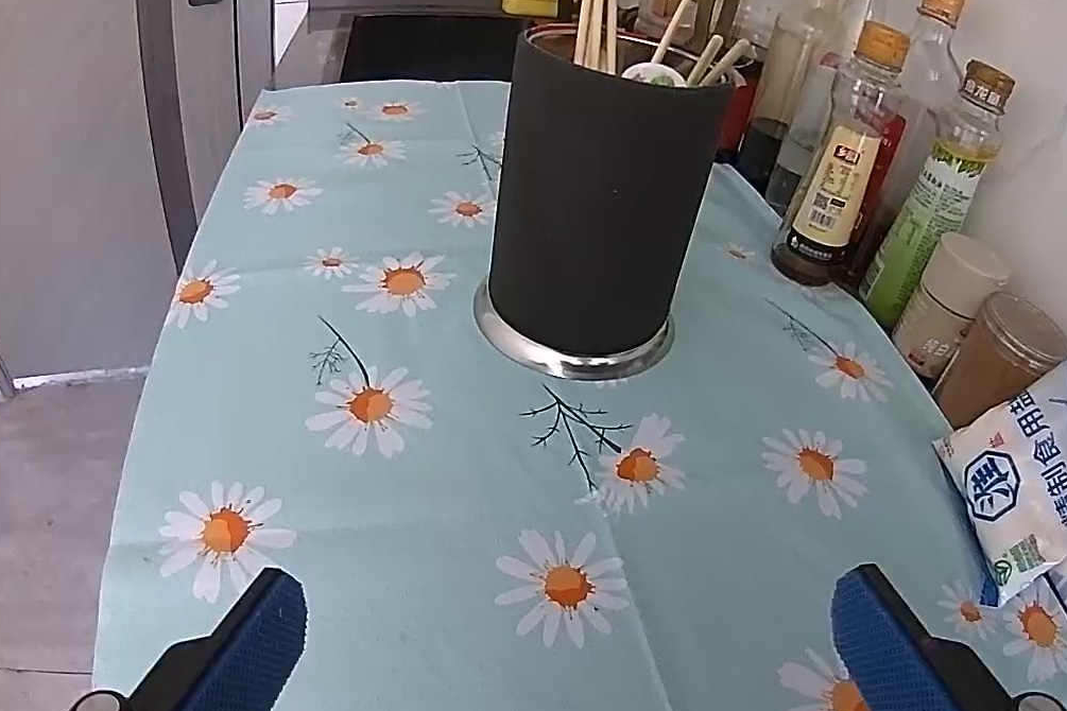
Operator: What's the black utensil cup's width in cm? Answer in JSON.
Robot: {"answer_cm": 9.8}
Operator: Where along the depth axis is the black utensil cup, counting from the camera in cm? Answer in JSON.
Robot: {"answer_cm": 27.7}
